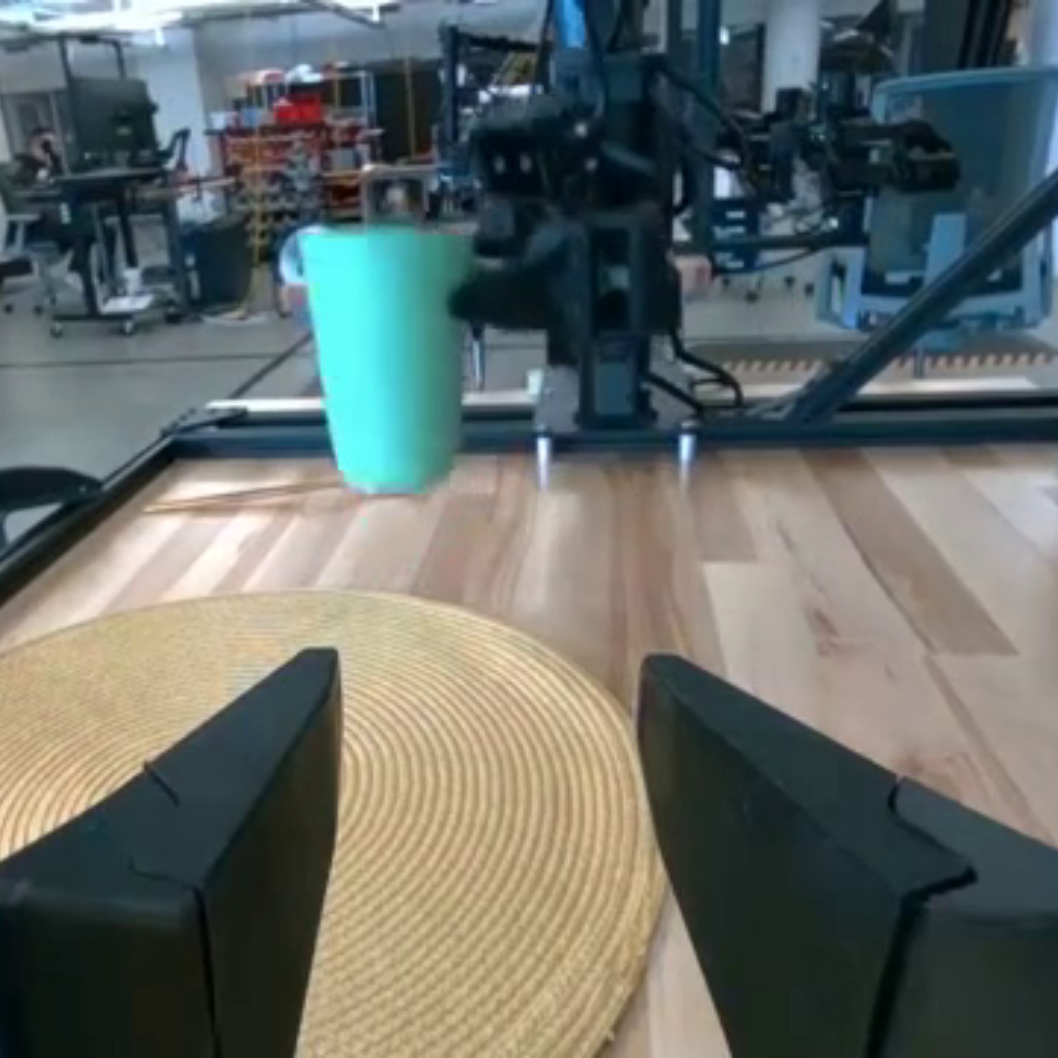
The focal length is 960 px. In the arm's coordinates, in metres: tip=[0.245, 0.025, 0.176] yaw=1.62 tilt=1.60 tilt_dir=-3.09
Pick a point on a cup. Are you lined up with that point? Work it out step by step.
Cup: pixel (392, 351)
Where the gripper would land, going straight down: below the image
Gap right in the image ≈ -0.026 m
Gap up in the image ≈ 0.347 m
Image right, in the arm's axes = (cos(yaw), sin(yaw)) = (cos(1.62), sin(1.62)) = (-0.049, 0.999)
Image up, in the arm's axes = (-sin(yaw), cos(yaw)) = (-0.999, -0.049)
Move = gap right × image right + gap up × image up = -0.026 × (-0.049, 0.999) + 0.347 × (-0.999, -0.049) = (-0.345, -0.043) m
Target = tip + move = (0.245, 0.025) + (-0.345, -0.043) = (-0.100, -0.018) m
Length of the move = √((-0.345)² + (-0.043)²) = 0.348 m
Lined up (within 0.02 m)? 0.348 ≥ 0.02, so no
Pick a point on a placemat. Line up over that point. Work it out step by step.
Placemat: pixel (445, 794)
Where the gripper would land, going straight down: below the image
Gap right in the image ≈ -0.013 m
Gap up in the image ≈ 0.221 m
Image right, in the arm's axes = (cos(yaw), sin(yaw)) = (cos(1.62), sin(1.62)) = (-0.049, 0.999)
Image up, in the arm's axes = (-sin(yaw), cos(yaw)) = (-0.999, -0.049)
Move = gap right × image right + gap up × image up = -0.013 × (-0.049, 0.999) + 0.221 × (-0.999, -0.049) = (-0.220, -0.024) m
Target = tip + move = (0.245, 0.025) + (-0.220, -0.024) = (0.025, 0.001) m
Length of the move = √((-0.220)² + (-0.024)²) = 0.221 m
Lined up to begin with (within 0.02 m)? 0.221 ≥ 0.02, so no
